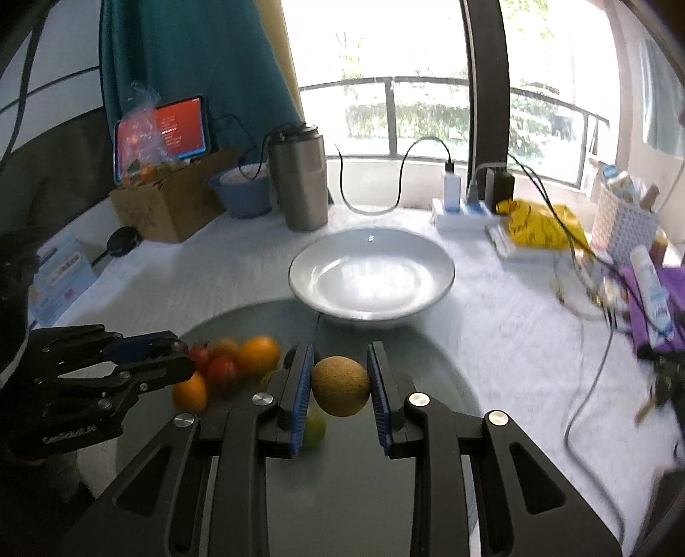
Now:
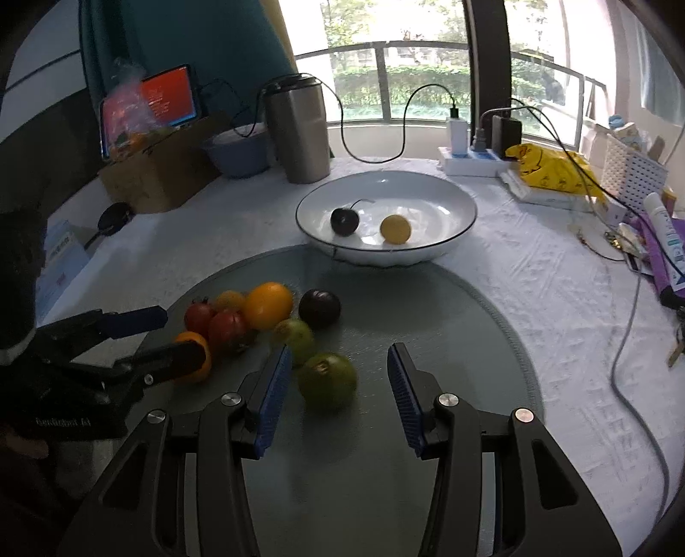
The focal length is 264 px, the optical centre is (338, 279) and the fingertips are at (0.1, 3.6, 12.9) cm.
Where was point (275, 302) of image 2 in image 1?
[264, 355]
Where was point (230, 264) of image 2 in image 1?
[229, 309]
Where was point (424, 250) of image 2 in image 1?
[400, 314]
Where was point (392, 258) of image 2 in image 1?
[370, 322]
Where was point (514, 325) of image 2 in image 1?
[474, 388]
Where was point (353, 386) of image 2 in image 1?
[321, 435]
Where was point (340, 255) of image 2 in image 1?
[324, 316]
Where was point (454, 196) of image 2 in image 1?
[435, 259]
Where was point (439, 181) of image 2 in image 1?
[423, 242]
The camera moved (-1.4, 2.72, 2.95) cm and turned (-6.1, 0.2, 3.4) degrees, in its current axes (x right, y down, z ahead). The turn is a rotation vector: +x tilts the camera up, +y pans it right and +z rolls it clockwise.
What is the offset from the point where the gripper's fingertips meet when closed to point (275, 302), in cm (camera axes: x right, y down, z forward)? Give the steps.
Match in image 1: (264, 355)
Lens distortion: too large to triangulate
Depth by eye: about 17.4 cm
Right of the camera = (x - centre x) * depth / focal length = (275 - 338) * 17.4 / 264 = -4.2 cm
Down from the camera = (y - centre y) * depth / focal length = (302 - 279) * 17.4 / 264 = 1.5 cm
From the fingertips = (right, down, depth) - fingertips = (-4.2, 1.5, 17.4) - (0.1, 3.6, 12.9) = (-4.3, -2.1, 4.5) cm
Between the fingers? no
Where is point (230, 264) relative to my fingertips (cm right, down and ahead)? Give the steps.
Match in image 1: (229, 309)
Lens distortion: too large to triangulate
Depth by eye: about 25.9 cm
Right of the camera: about -11.2 cm
Down from the camera: about -1.6 cm
From the fingertips = (right, down, depth) - fingertips = (-11.2, -1.6, 25.9) - (0.1, 3.6, 12.9) = (-11.3, -5.2, 13.0) cm
Between the fingers? no
